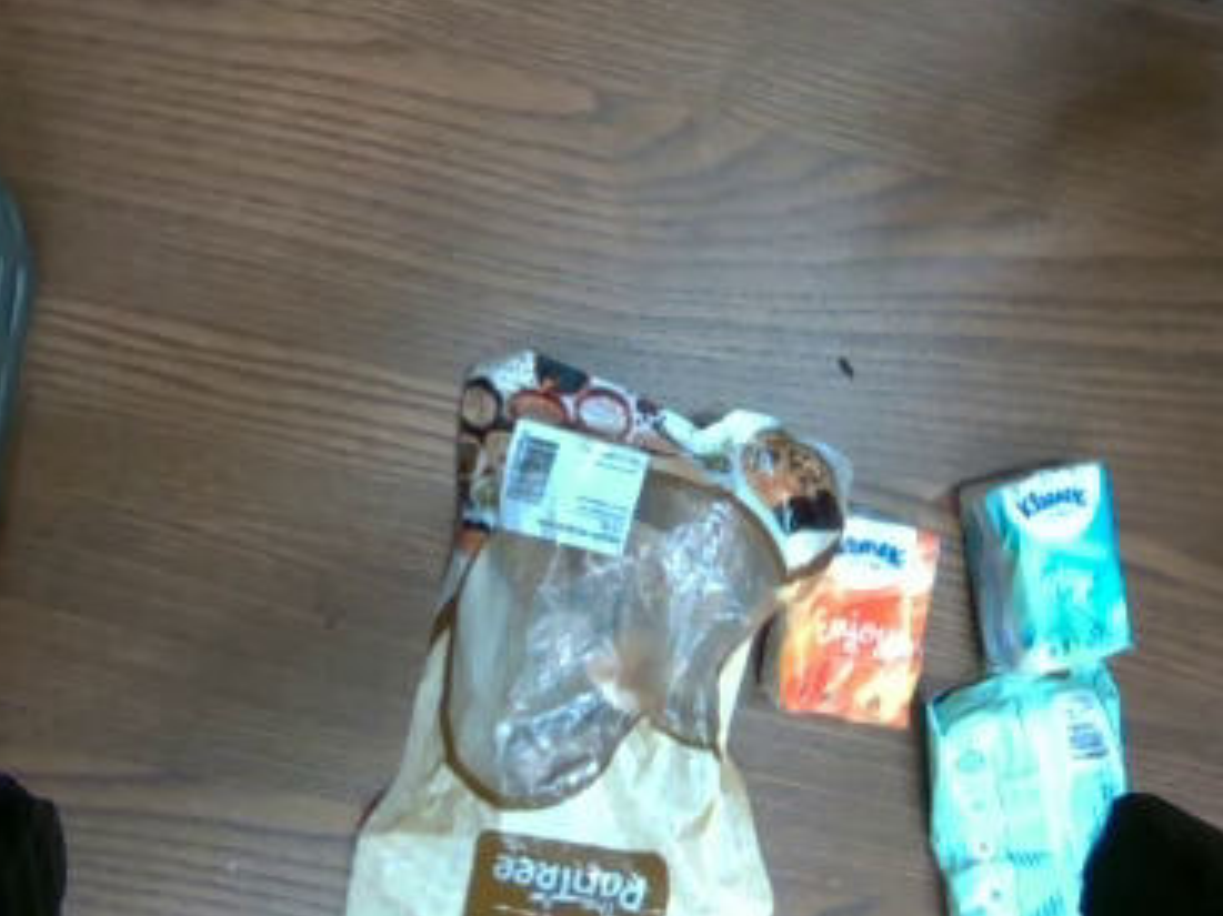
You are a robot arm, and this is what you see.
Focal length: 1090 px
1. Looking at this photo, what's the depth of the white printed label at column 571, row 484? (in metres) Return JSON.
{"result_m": 0.377}
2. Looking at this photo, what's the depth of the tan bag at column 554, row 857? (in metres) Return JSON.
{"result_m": 0.375}
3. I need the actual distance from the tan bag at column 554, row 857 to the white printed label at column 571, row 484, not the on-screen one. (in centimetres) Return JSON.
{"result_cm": 13.0}
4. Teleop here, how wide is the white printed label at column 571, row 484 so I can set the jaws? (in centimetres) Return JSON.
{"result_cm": 4.8}
